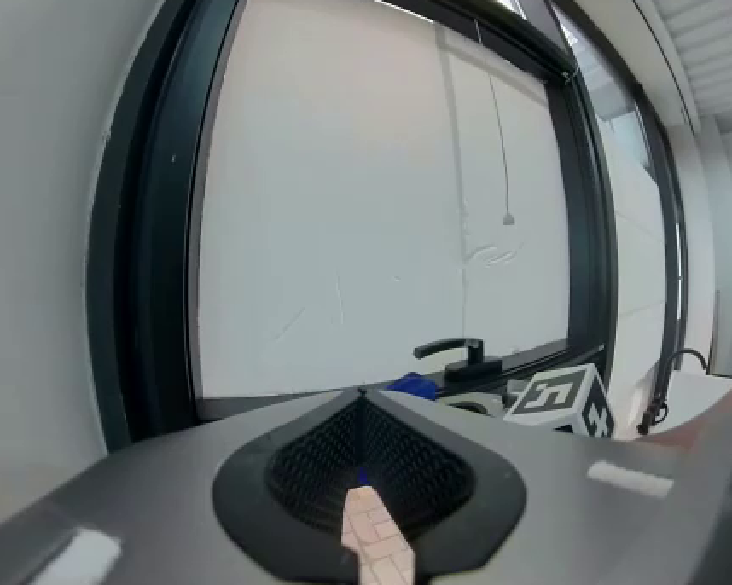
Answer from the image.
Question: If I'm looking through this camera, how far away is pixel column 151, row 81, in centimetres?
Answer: 15.7 centimetres.

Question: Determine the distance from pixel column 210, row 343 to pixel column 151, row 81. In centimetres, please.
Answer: 30.1 centimetres.

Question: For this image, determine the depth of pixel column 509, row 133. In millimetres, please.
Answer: 468 millimetres.

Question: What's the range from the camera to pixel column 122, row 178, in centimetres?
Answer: 16.0 centimetres.

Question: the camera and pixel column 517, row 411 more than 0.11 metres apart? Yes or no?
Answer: Yes.

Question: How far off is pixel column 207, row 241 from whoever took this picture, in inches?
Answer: 10.7 inches.

